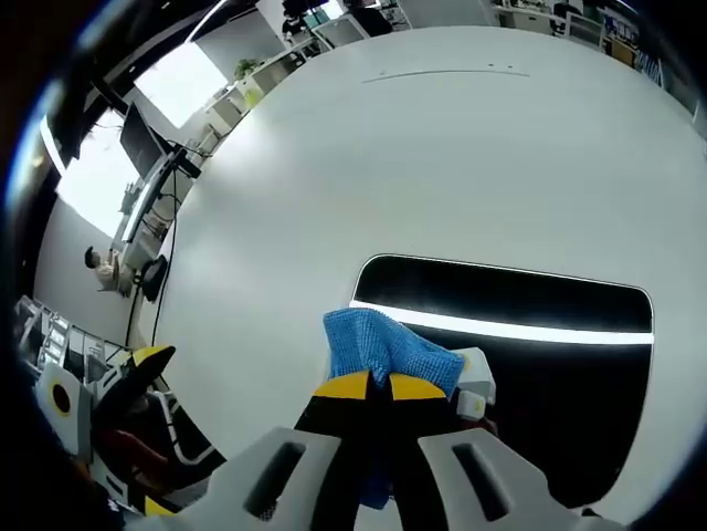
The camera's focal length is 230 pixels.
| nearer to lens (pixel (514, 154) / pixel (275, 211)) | Pixel (514, 154) |
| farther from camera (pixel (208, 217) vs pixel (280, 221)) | Pixel (208, 217) |
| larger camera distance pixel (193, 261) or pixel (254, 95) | Pixel (254, 95) |
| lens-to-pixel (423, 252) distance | 16 cm |
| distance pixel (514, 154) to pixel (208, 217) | 44 cm |
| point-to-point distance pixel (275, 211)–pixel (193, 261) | 18 cm |
